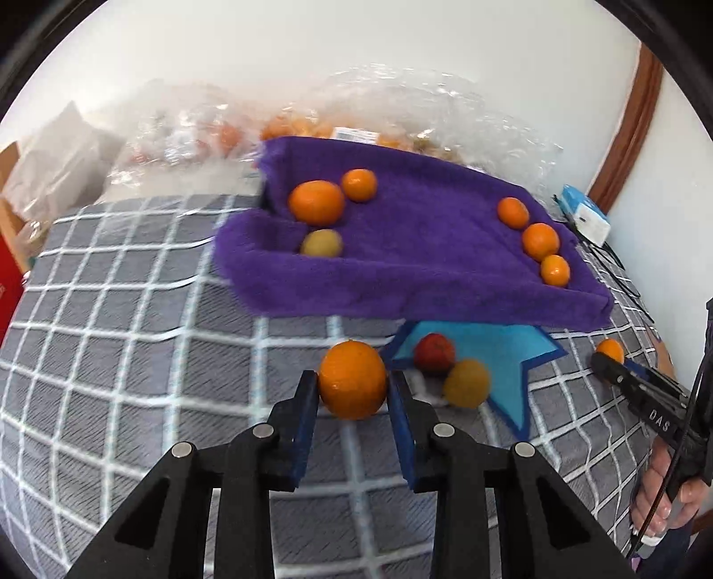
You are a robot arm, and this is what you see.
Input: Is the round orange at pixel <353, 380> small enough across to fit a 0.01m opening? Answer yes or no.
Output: no
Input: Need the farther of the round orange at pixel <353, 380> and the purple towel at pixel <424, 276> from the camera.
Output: the purple towel
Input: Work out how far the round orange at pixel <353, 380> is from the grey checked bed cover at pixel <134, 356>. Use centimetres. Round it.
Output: approximately 12cm
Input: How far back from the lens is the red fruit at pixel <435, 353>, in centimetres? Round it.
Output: approximately 14cm
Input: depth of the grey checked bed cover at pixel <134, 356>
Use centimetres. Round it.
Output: approximately 12cm
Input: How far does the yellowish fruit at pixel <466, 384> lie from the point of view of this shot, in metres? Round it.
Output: approximately 0.13m
